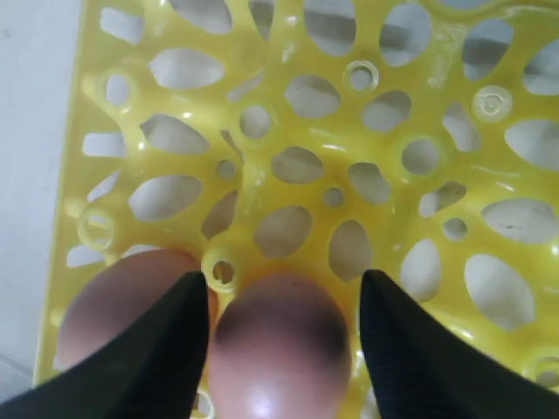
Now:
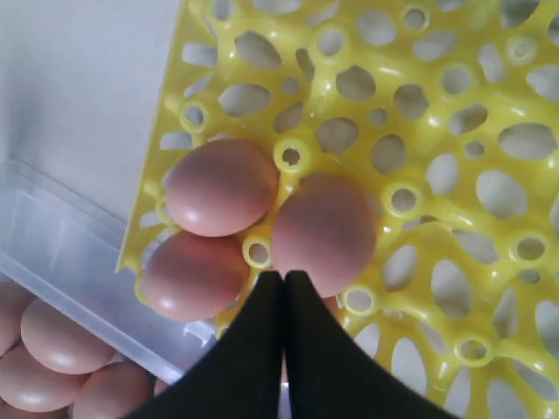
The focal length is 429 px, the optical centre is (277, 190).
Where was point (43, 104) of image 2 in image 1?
out of view
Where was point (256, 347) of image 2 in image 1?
on the gripper
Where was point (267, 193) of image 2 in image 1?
hidden
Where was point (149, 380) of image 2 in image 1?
out of view
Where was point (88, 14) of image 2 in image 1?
out of view
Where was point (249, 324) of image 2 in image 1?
on the gripper
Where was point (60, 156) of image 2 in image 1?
out of view
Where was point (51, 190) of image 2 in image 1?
out of view
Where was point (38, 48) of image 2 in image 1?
out of view
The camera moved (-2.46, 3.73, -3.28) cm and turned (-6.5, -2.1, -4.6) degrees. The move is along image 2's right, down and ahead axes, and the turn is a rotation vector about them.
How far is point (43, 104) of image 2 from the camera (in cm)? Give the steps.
In image 1: out of view, so can't triangulate
Depth by eye ≈ 26.8 cm
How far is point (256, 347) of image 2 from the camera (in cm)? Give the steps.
In image 1: it moves with the camera, so can't triangulate
Depth by eye ≈ 7.9 cm
